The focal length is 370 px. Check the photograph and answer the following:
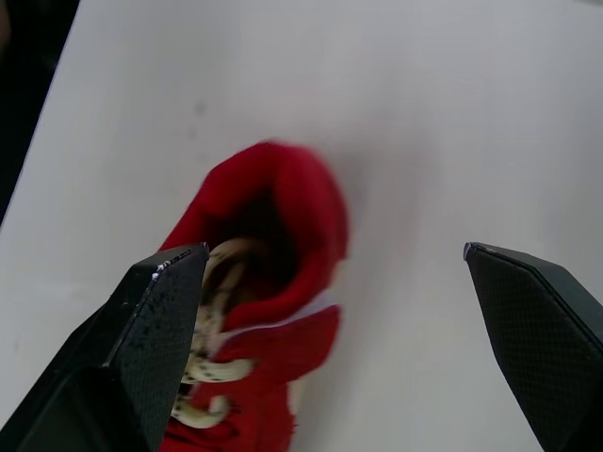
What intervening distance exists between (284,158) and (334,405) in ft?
0.30

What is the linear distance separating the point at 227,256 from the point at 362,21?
110mm

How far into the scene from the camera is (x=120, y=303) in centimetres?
6.5

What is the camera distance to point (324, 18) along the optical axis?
6.06 inches

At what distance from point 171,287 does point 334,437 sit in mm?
96

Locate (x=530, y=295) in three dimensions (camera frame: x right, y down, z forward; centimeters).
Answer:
(4.5, 1.4, 7.4)

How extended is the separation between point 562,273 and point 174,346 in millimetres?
80

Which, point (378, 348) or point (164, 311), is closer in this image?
point (164, 311)

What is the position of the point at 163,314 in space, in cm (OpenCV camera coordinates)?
(-2.7, 1.7, 7.2)

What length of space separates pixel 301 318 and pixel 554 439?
0.221ft

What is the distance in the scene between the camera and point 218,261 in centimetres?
12.1

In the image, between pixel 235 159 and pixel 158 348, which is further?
pixel 235 159

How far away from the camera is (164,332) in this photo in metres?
0.07

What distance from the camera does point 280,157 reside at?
4.57 inches

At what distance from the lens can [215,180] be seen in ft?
0.42

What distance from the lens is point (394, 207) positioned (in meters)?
0.14

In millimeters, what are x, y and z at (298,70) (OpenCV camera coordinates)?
(-3, -64, 153)

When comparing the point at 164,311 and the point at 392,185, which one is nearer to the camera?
the point at 164,311

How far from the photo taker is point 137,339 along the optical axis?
6.2cm

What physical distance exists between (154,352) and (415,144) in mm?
118

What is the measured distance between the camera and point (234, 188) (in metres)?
0.13
